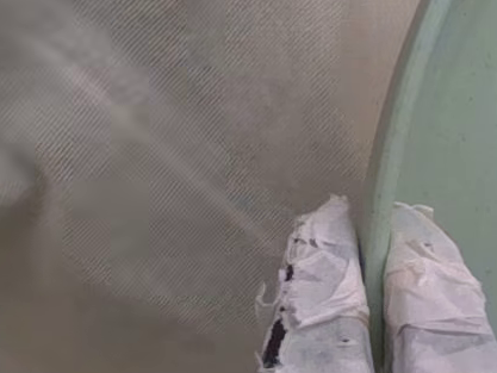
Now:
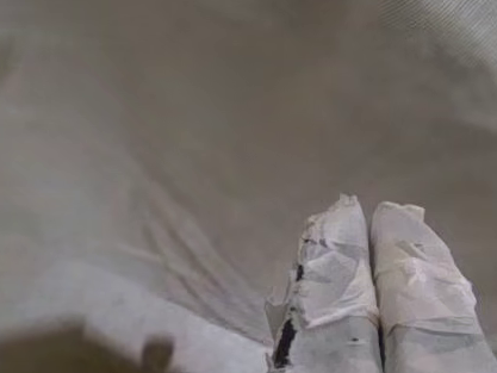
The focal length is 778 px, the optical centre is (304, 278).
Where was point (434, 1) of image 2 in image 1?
[109, 280]
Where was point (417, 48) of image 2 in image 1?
[111, 314]
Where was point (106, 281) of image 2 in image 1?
out of view
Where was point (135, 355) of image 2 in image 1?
out of view
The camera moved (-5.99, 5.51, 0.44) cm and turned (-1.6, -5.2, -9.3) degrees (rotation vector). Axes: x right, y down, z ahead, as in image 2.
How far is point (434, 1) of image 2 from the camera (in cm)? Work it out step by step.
Same point in image 1: (109, 280)
Lens distortion: small
Without the rotation = (109, 280) rotated by (1.6, 5.2, 9.3) degrees = (186, 233)
Parallax in x = 186 - 434 = -248 px
Pixels from centre = 186 - 304 = -118 px
Depth = (focal length * move right - pixels from centre * move ahead) / parallax = (778 * (-5.99) - (-118) * 0.44) / (-248) = (-4660.22 - (-51.92)) / (-248) = -4608.3 / (-248) = 18.6 cm
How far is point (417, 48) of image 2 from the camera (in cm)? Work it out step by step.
Same point in image 1: (111, 314)
Lens distortion: small
Without the rotation = (111, 314) rotated by (1.6, 5.2, 9.3) degrees = (183, 266)
Parallax in x = 183 - 417 = -234 px
Pixels from centre = 183 - 304 = -121 px
Depth = (focal length * move right - pixels from centre * move ahead) / parallax = (778 * (-5.99) - (-121) * 0.44) / (-234) = (-4660.22 - (-53.24)) / (-234) = -4606.98 / (-234) = 19.7 cm
